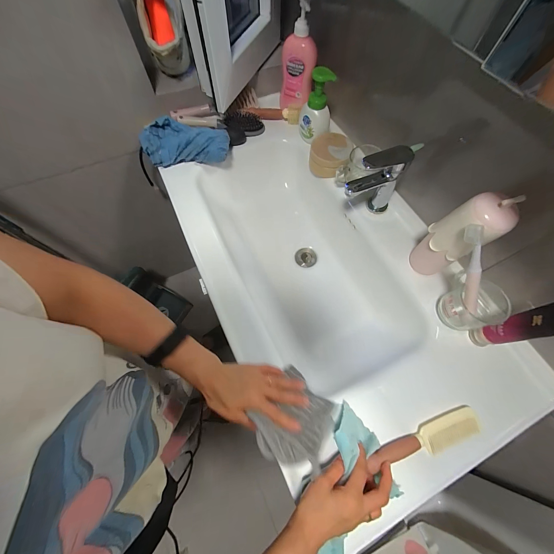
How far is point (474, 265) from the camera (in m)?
0.39
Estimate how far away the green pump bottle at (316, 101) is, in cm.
60.5
